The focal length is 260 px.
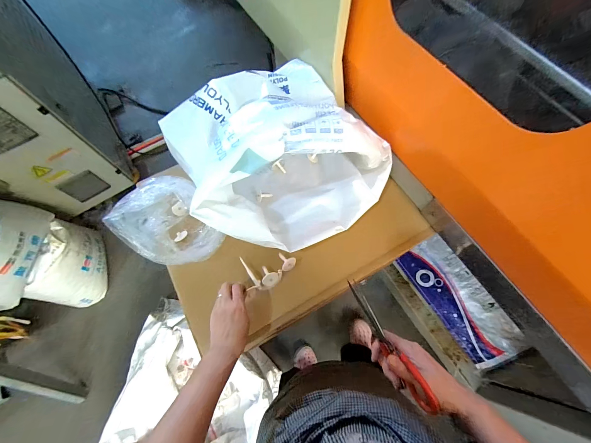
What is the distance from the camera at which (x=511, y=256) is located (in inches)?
18.40

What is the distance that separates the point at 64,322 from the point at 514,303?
155.2cm

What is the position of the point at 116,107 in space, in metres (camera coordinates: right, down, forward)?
(-1.066, -0.684, 1.537)

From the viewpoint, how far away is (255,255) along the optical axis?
571 millimetres

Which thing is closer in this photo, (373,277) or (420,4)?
(420,4)

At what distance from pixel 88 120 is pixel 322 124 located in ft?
3.941

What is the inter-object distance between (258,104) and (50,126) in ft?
2.999

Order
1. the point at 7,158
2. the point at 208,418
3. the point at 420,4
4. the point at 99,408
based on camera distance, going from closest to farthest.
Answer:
the point at 208,418, the point at 420,4, the point at 7,158, the point at 99,408

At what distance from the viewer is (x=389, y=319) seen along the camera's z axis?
118.8cm

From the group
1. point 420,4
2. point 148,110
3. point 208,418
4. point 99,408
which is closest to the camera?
point 208,418

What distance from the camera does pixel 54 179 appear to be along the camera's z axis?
101.5cm

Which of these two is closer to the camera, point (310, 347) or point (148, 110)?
point (310, 347)

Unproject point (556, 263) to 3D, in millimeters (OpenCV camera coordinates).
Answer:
(372, 60, 368)

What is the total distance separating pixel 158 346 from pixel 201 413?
0.685 meters

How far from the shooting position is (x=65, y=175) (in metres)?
1.036

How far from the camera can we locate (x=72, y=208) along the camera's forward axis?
111.7 cm

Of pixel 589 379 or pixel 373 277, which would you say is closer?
pixel 589 379

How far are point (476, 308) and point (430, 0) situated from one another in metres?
0.979

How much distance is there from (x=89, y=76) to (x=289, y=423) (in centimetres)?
210.3

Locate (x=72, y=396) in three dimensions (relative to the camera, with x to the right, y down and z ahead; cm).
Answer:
(-91.8, 72.0, 105.8)

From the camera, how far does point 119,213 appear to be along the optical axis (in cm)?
48.5

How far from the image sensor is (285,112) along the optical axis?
434 mm

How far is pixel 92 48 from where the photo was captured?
1.648 metres
